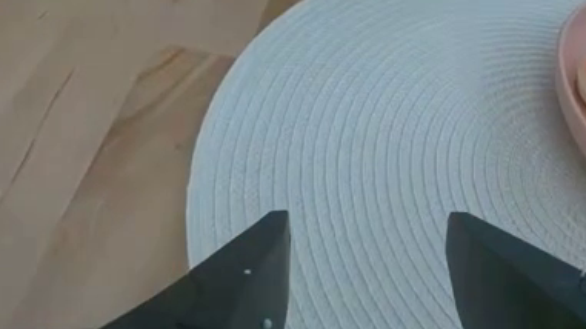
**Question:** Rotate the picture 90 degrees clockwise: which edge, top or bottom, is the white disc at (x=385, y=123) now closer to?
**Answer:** bottom

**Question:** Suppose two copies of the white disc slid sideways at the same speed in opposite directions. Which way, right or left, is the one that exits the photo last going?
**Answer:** left

